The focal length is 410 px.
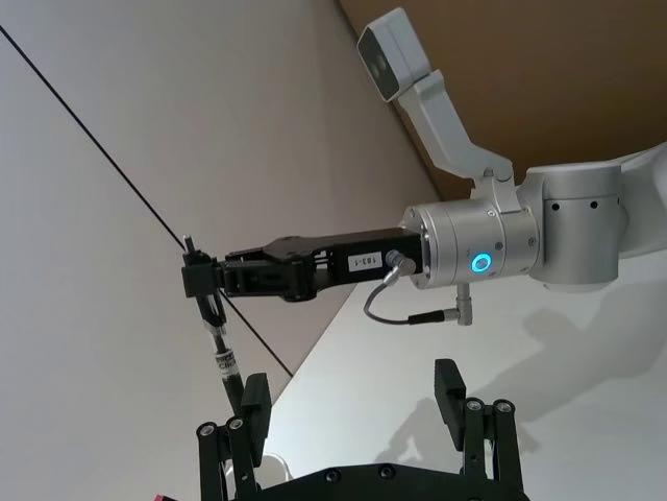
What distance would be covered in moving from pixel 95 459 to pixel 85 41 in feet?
1.529

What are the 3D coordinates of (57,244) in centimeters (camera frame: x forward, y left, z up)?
(42.8, 29.1, 0.0)

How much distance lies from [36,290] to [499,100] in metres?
0.744

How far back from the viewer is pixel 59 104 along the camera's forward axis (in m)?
0.453

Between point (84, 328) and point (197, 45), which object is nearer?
point (84, 328)

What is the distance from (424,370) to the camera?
46.6 centimetres

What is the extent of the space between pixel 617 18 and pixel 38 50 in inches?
29.46

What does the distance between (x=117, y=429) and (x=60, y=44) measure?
1.417 ft

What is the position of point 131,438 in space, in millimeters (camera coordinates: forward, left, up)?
(440, 220, -210)

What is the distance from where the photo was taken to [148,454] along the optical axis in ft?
1.472

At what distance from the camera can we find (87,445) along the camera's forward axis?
0.411m

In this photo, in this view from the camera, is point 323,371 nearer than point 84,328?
No

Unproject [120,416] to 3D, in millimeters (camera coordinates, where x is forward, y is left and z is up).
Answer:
(436, 230, -185)

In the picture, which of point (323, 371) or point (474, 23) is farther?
point (474, 23)

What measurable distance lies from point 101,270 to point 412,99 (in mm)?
387

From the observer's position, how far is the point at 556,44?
2.088 ft

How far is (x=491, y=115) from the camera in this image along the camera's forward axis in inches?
29.85

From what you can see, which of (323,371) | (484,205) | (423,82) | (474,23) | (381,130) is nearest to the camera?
(423,82)

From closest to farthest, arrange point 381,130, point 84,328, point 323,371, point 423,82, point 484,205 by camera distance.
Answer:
point 423,82 → point 484,205 → point 84,328 → point 323,371 → point 381,130

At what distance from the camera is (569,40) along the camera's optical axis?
2.048 feet

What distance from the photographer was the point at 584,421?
1.056ft

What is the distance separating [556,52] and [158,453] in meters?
0.789

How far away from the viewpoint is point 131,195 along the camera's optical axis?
49.0cm
